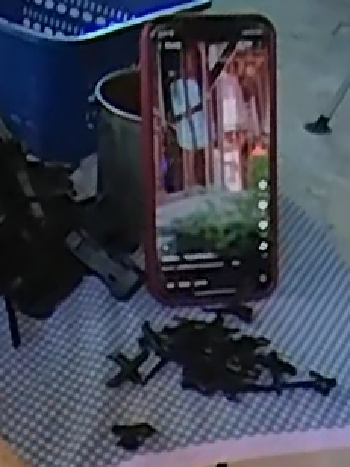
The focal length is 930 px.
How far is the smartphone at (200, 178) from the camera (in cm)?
52.1
